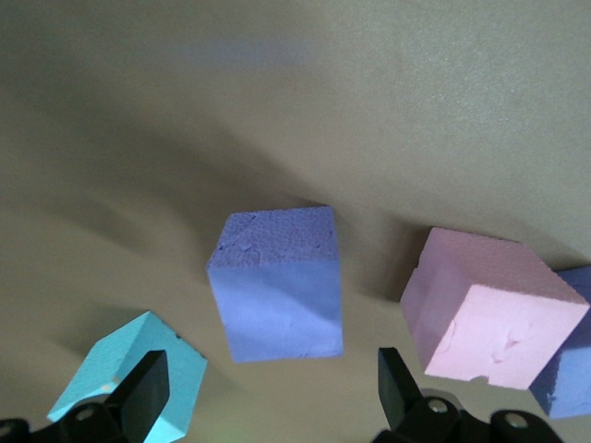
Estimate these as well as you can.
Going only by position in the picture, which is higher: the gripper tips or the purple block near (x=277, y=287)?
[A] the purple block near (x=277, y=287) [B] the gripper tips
A
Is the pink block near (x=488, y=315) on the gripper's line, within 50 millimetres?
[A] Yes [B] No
B
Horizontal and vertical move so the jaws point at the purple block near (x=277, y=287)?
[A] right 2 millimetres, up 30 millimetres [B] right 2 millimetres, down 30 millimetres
A
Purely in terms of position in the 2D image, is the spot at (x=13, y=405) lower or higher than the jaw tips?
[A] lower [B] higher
A
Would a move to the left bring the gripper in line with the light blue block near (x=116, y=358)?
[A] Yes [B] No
A
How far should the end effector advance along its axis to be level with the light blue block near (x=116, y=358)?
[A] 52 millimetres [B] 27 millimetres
A
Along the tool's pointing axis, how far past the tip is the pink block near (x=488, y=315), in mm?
6 millimetres
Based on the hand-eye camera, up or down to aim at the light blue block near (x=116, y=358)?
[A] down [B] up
A
